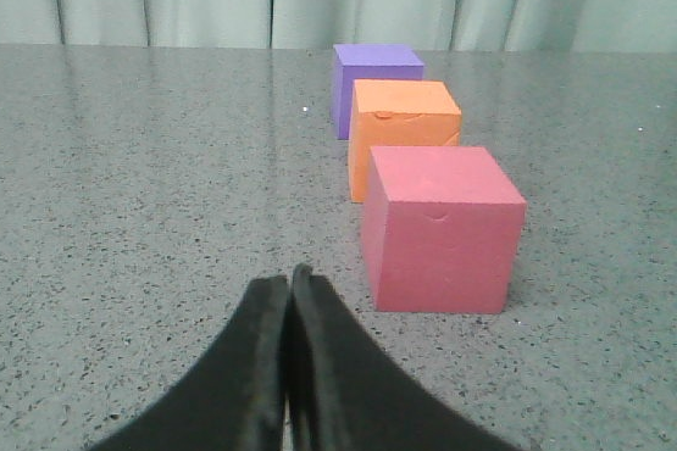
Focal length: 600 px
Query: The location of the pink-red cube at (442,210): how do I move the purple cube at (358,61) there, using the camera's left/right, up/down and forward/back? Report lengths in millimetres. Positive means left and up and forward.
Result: -14, -101, -188
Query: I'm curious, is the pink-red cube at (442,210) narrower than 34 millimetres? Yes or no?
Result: No.
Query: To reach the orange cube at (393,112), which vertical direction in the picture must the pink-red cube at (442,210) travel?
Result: up
